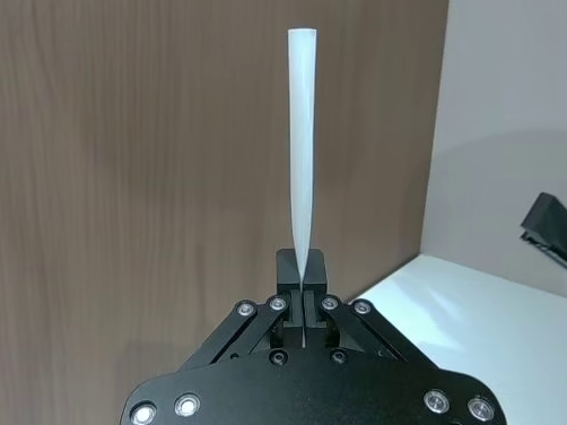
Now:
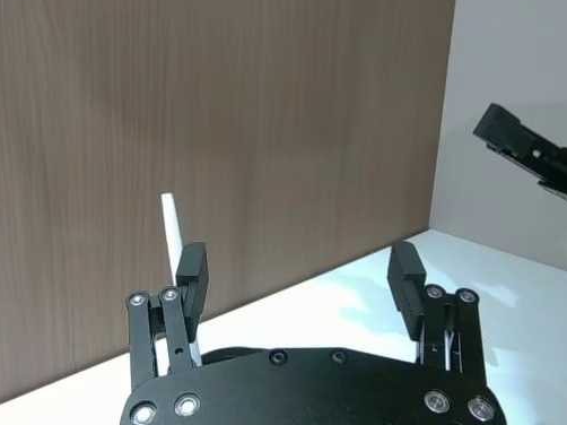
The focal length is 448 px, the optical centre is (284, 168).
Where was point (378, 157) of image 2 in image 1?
[379, 187]
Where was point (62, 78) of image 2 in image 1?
[62, 143]
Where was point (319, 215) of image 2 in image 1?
[324, 254]
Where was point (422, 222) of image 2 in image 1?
[415, 245]
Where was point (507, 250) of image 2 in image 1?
[502, 273]
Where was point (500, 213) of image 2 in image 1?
[495, 236]
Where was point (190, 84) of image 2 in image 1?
[201, 133]
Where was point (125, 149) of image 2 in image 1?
[133, 216]
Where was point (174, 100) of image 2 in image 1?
[185, 153]
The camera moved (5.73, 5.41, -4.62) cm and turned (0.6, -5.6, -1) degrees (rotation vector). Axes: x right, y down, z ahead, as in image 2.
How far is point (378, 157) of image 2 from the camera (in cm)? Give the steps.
Match in image 1: (379, 187)
Lens distortion: small
With the camera's turn undone = (379, 187) rotated by (-0.6, 5.6, 1) degrees = (426, 194)
Disparity in x = 426 - 378 = 48 px
Pixels from centre = 426 - 284 = 142 px
Depth = (focal length × move right - pixels from centre × move ahead) / disparity = (448 × 5.73 - 142 × (-4.62)) / 48 = (2567.04 - (-656.04)) / 48 = 3223.08 / 48 = 67.1 cm
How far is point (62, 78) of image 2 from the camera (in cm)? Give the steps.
Match in image 1: (62, 143)
Lens distortion: small
With the camera's turn undone = (62, 143) rotated by (-0.6, 5.6, 1) degrees = (115, 145)
Disparity in y = 145 - 78 = 67 px
Pixels from centre = 145 - 168 = -23 px
Depth = (focal length × move down - pixels from centre × move ahead) / disparity = (448 × 5.41 - (-23) × (-4.62)) / 67 = (2423.68 - 106.26) / 67 = 2317.42 / 67 = 34.6 cm
